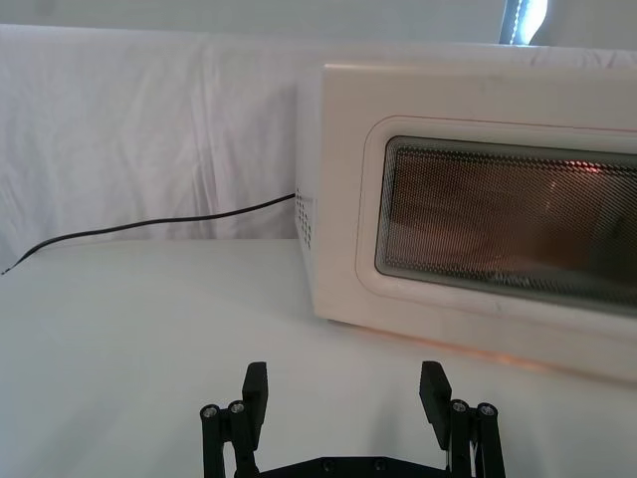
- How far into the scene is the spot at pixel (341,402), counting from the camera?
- approximately 32.0 centimetres
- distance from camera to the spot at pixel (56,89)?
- approximately 58.2 centimetres
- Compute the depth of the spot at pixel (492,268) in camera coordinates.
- approximately 34.7 centimetres
